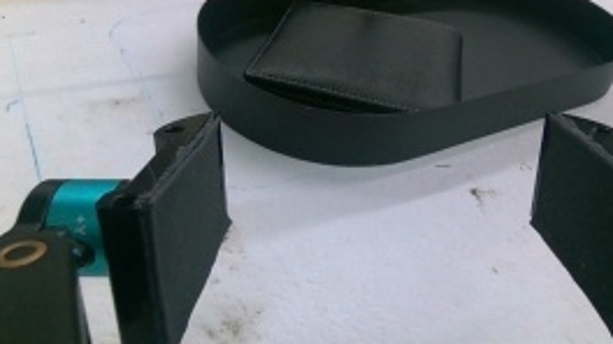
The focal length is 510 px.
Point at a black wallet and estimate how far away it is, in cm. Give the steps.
Pixel: (349, 59)
Edge pixels: (264, 47), (462, 74)
Size in pixels = sqrt((462 - 264)^2 + (74 - 47)^2) = 200 px
Real size ≈ 11.4 cm
Distance = focal length * real size / size in pixels = 510 * 11.4 / 200 = 29.1 cm
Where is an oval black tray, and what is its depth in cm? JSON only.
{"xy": [546, 45], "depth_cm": 37.8}
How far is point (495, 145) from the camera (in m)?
0.269
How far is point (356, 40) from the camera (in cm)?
29.9
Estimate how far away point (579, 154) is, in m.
0.092
